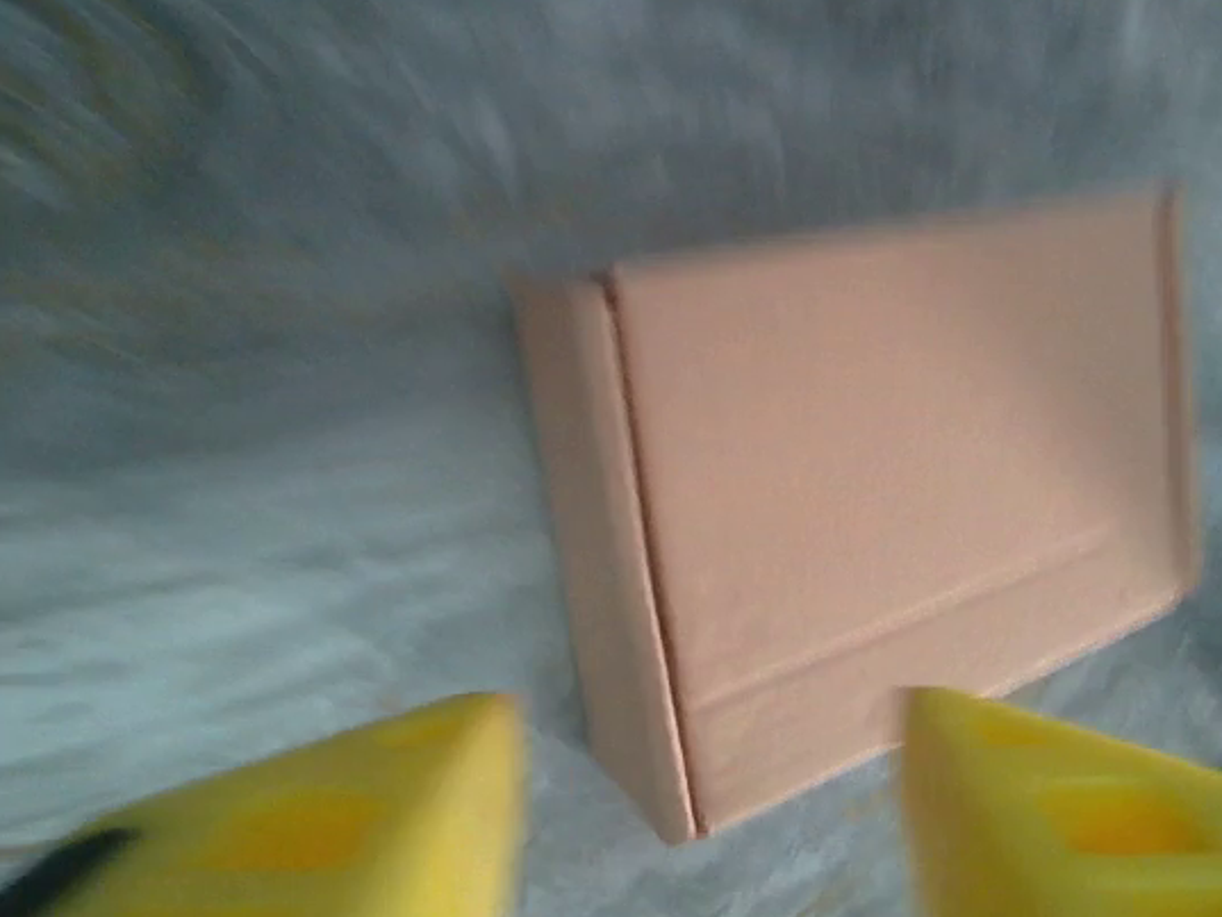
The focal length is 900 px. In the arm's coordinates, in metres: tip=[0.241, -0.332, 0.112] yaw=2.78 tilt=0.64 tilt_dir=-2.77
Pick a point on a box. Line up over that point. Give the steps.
Box: pixel (863, 465)
Where the gripper would land: (465, 566)
Gap right in the picture ≈ 0.066 m
Gap up in the picture ≈ 0.021 m
Picture right, in the arm's axes = (cos(yaw), sin(yaw)) = (cos(2.78), sin(2.78)) = (-0.935, 0.354)
Picture up, in the arm's axes = (-sin(yaw), cos(yaw)) = (-0.354, -0.935)
Move = gap right · picture right + gap up · picture up = 0.066 · (-0.935, 0.354) + 0.021 · (-0.354, -0.935) = (-0.069, 0.004) m
Target = tip + move = (0.241, -0.332) + (-0.069, 0.004) = (0.172, -0.328) m
Distance to move = √((-0.069)² + 0.004²) = 0.069 m
Lined up to begin with (within 0.02 m)? 0.069 ≥ 0.02, so no
